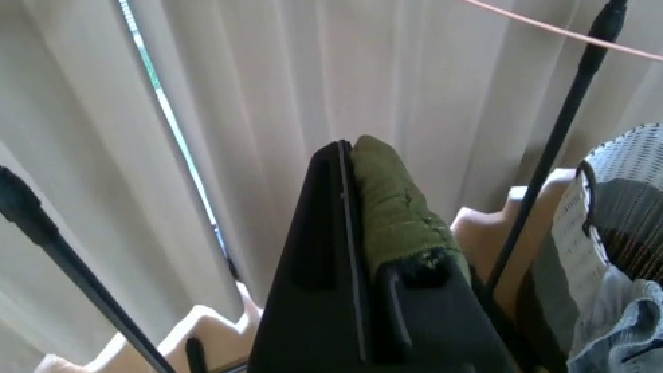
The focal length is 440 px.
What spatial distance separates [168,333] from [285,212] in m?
0.48

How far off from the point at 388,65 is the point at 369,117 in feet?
0.38

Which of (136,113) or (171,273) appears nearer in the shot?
(136,113)

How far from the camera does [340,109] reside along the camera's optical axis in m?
0.80

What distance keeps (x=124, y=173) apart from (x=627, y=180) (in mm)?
1083

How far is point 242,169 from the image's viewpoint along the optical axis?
81.6 centimetres

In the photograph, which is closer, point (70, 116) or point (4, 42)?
point (4, 42)

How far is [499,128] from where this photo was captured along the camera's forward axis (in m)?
1.00

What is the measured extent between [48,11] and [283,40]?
11.58 inches

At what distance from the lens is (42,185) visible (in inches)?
25.27

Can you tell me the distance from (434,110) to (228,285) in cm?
60.4

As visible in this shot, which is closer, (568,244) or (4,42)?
(4,42)

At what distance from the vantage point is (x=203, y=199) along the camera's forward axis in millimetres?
794

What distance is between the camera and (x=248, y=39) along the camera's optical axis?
0.63 m

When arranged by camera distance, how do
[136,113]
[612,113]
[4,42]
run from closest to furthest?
1. [4,42]
2. [136,113]
3. [612,113]

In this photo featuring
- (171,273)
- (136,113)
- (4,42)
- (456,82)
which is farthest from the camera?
(171,273)

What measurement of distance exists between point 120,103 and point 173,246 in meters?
0.39

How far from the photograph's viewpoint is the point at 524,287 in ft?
3.59

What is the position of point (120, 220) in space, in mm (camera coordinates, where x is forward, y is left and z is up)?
(806, 396, -63)

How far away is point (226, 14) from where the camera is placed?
59.6 centimetres

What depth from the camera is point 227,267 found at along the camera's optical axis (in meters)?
0.98

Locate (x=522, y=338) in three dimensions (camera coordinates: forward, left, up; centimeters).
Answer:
(106.8, -45.4, -36.3)

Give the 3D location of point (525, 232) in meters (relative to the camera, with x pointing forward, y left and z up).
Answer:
(1.261, -0.545, -0.129)
